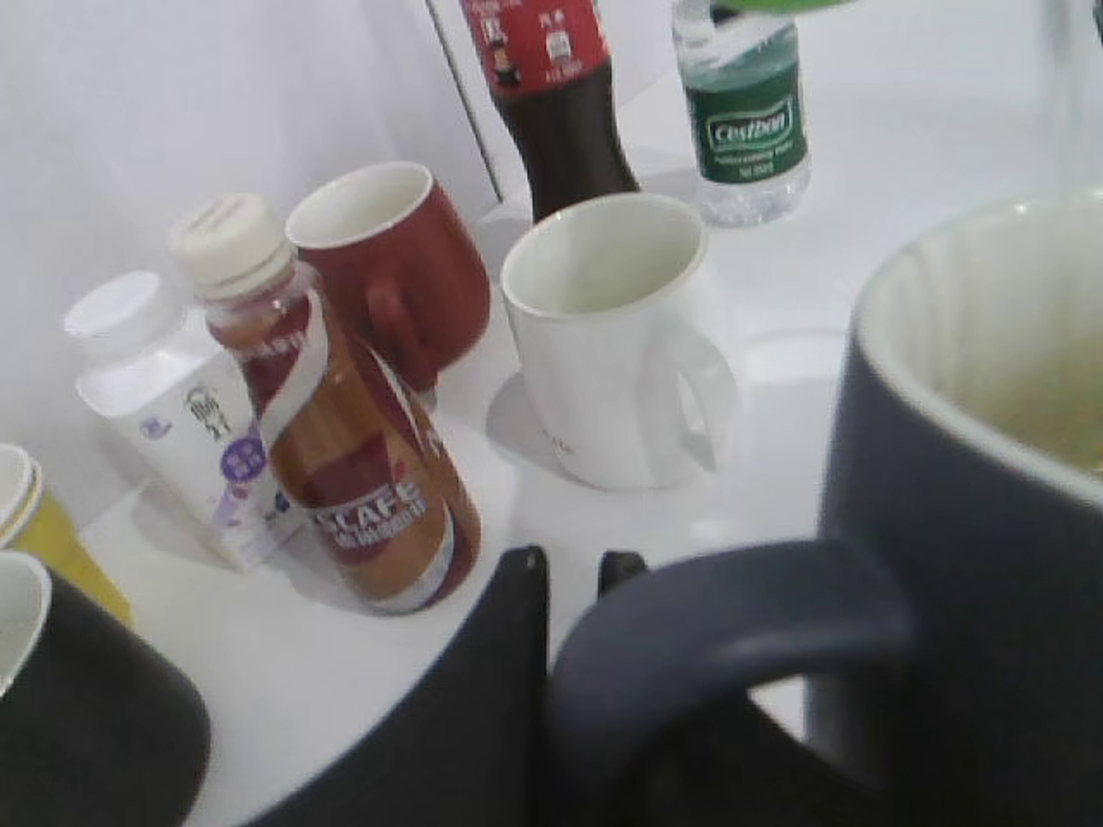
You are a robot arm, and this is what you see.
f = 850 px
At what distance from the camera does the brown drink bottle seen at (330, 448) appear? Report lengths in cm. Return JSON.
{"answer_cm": 27.6}

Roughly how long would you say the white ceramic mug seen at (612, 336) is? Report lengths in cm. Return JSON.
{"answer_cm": 12.0}

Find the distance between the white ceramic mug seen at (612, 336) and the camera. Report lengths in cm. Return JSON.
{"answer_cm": 29.3}

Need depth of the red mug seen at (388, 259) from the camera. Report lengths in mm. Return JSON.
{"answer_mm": 398}

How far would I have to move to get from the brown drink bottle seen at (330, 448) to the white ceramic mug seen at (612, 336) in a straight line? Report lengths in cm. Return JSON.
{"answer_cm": 10.2}

